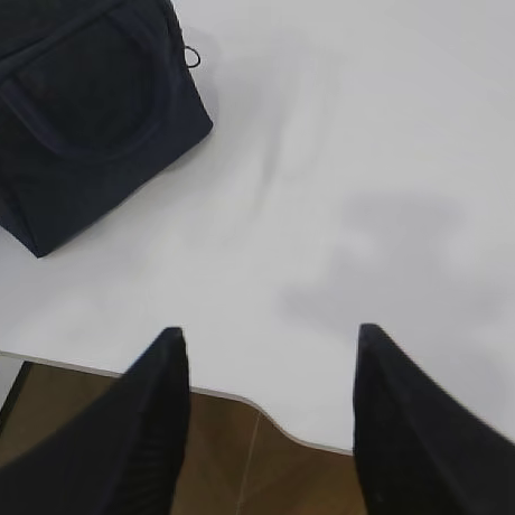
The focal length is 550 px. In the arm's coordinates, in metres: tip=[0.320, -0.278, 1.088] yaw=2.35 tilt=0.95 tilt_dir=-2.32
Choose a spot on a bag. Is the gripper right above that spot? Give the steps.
Bag: at (53, 103)
Where the gripper would land: (290, 504)
Offset right in the picture ≈ -0.171 m
Offset up in the picture ≈ 0.274 m
Picture right, in the arm's axes = (cos(yaw), sin(yaw)) = (cos(2.35), sin(2.35)) = (-0.703, 0.711)
Picture up, in the arm's axes = (-sin(yaw), cos(yaw)) = (-0.711, -0.703)
Move = offset right × picture right + offset up × picture up = -0.171 × (-0.703, 0.711) + 0.274 × (-0.711, -0.703) = (-0.075, -0.314) m
New position = tip + move = (0.320, -0.278) + (-0.075, -0.314) = (0.245, -0.592) m
Distance to move = √((-0.075)² + (-0.314)²) = 0.323 m
Lined up (within 0.02 m)? 0.323 ≥ 0.02, so no
